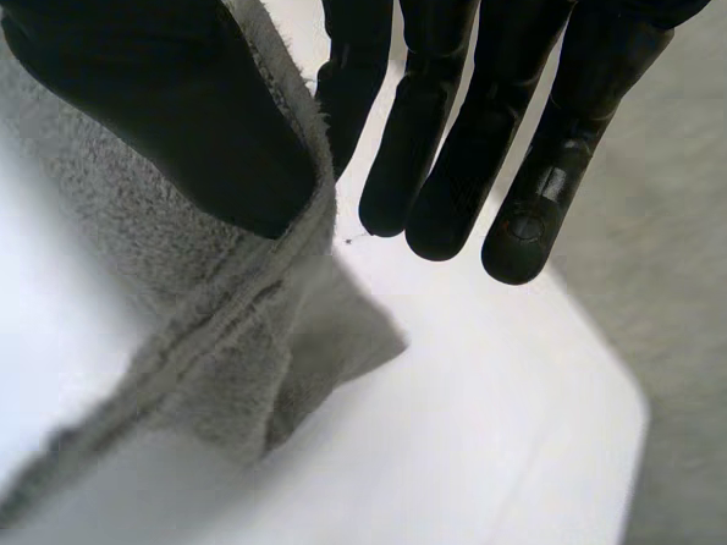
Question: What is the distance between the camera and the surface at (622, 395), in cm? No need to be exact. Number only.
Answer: 69

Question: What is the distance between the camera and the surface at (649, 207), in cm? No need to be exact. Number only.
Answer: 63

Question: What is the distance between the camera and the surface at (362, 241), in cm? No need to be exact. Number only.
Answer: 50

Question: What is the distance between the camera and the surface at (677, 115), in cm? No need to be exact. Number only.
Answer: 58

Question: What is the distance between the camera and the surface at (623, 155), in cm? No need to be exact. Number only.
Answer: 63

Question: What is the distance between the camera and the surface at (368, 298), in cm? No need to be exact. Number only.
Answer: 47

